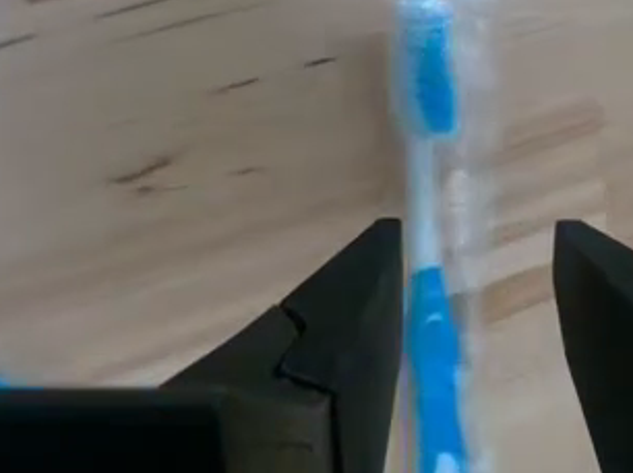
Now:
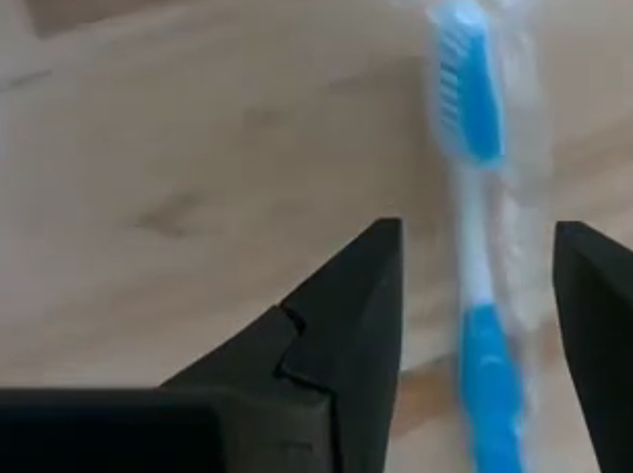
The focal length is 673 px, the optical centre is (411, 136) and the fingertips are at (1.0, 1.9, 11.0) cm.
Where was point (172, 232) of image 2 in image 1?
[142, 190]
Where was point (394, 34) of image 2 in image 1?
[360, 17]
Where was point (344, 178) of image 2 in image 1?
[307, 146]
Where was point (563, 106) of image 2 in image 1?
[513, 88]
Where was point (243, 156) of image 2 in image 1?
[213, 122]
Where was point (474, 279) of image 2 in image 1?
[423, 244]
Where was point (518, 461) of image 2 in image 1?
[456, 409]
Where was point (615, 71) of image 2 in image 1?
[560, 59]
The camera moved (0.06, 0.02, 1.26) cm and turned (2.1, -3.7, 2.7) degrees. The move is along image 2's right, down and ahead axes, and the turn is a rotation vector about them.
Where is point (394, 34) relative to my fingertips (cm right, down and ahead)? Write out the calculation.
In image 1: (360, 17)
Lens distortion: small
Corrected for the turn = (360, 17) rotated by (-2.1, 3.7, -2.7) degrees = (399, 44)
Shift in y = 44 - 34 = 10 px
Pixels from centre = 44 - 136 = -92 px
Depth = (focal length * move down - pixels from centre * move ahead) / shift = (673 * 0.02 - (-92) * 1.26) / 10 = (13.46 - (-115.92)) / 10 = 129.38 / 10 = 12.9 cm
Right of the camera = (x - centre x) * depth / focal length = (394 - 411) * 12.9 / 673 = -0.3 cm
Down from the camera = (y - centre y) * depth / focal length = (34 - 136) * 12.9 / 673 = -2.0 cm
From the fingertips = (right, down, depth) - fingertips = (-0.3, -2.0, 12.9) - (1.0, 1.9, 11.0) = (-1.3, -3.9, 1.9) cm
Would the fingertips close on that exact spot? no
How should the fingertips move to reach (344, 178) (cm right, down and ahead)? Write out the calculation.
In image 1: (307, 146)
Lens distortion: small
Corrected for the turn = (307, 146) rotated by (-2.1, 3.7, -2.7) degrees = (352, 174)
Shift in x = 352 - 344 = 8 px, too small to triangulate
Estimated depth ~ 13.3 cm
Right of the camera = (x - centre x) * depth / focal length = (344 - 411) * 13.3 / 673 = -1.3 cm
Down from the camera = (y - centre y) * depth / focal length = (178 - 136) * 13.3 / 673 = 0.8 cm
From the fingertips = (right, down, depth) - fingertips = (-1.3, 0.8, 13.3) - (1.0, 1.9, 11.0) = (-2.3, -1.1, 2.3) cm
Would the fingertips close on that exact spot? no
